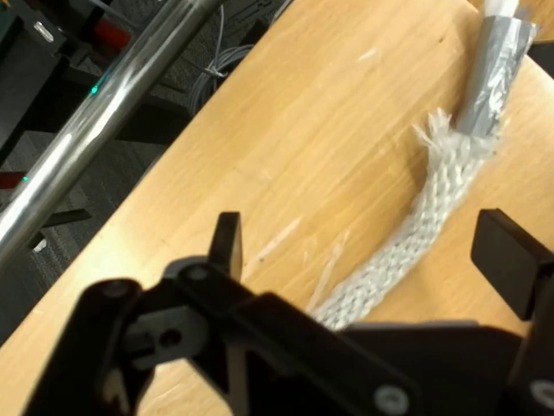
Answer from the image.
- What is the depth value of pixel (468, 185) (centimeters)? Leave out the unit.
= 19.3
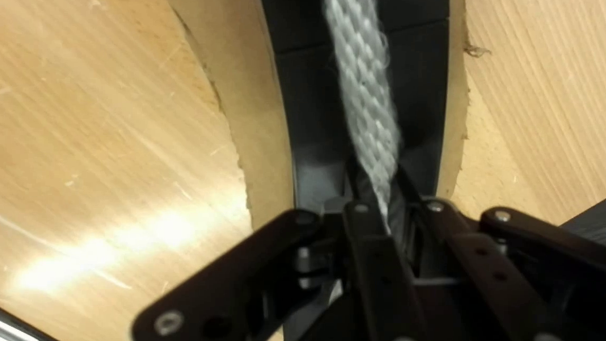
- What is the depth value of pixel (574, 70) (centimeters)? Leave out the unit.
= 22.6
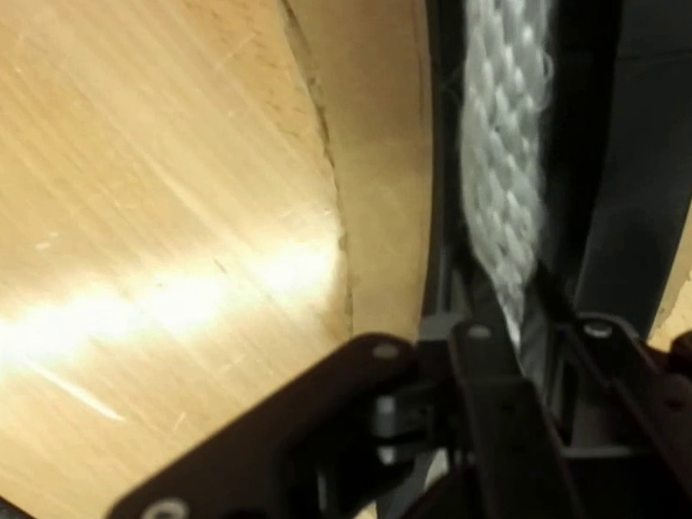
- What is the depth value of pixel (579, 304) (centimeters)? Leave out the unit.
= 16.6
